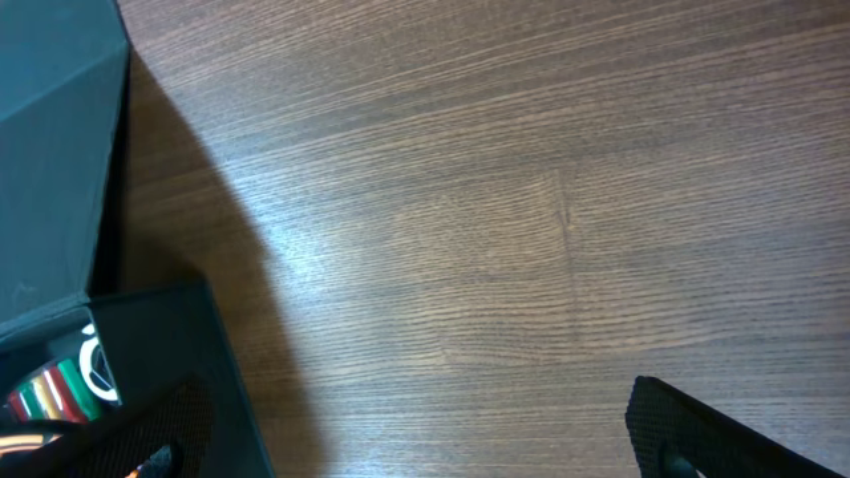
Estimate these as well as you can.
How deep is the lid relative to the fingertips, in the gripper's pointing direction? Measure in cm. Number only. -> 25.6
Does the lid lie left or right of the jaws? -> left
